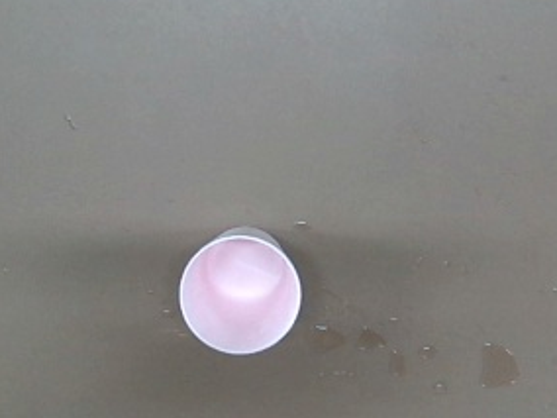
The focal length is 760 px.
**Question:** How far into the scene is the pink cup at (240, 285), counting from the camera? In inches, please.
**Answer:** 22 in

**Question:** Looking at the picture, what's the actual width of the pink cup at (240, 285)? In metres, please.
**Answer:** 0.08 m

